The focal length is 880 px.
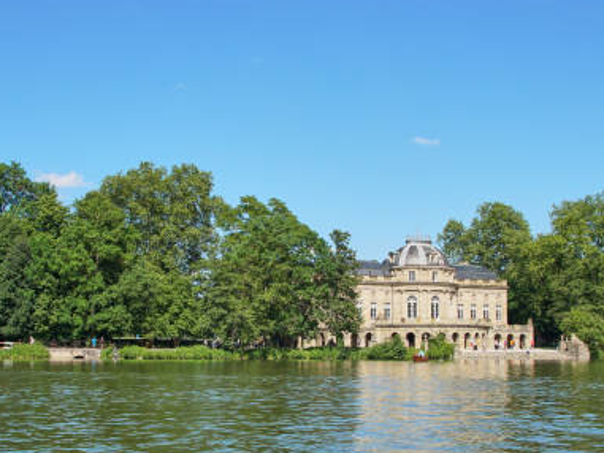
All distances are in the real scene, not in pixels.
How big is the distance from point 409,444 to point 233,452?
394 centimetres

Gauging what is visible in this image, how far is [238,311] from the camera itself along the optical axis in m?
69.1

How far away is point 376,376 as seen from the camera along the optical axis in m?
46.7

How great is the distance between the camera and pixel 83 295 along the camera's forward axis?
69.7 metres

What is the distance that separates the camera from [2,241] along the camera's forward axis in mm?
69916

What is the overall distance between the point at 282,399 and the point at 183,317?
145 ft

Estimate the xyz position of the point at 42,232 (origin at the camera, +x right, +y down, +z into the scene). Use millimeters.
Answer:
(-22775, 473, 75633)

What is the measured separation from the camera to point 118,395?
103 ft

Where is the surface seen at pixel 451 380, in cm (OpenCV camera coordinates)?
(727, 757, 4330)

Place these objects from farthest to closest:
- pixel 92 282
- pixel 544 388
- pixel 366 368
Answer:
pixel 92 282 → pixel 366 368 → pixel 544 388

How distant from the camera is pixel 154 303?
71.4m

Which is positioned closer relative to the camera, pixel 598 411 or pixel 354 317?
pixel 598 411

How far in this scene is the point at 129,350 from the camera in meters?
67.0

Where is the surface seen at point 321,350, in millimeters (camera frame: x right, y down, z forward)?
(1590, 10493, 73889)

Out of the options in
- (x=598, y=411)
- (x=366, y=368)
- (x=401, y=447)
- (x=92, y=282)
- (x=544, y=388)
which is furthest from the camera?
(x=92, y=282)

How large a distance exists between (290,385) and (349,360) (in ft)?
115

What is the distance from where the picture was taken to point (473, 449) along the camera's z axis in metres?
18.3

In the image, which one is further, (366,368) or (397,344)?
(397,344)

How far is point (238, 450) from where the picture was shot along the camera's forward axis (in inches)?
694

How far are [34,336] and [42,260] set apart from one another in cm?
668

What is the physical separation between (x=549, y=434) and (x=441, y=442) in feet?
11.1

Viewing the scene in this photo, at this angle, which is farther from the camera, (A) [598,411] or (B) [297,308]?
(B) [297,308]

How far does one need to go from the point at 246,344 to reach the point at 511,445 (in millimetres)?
57986
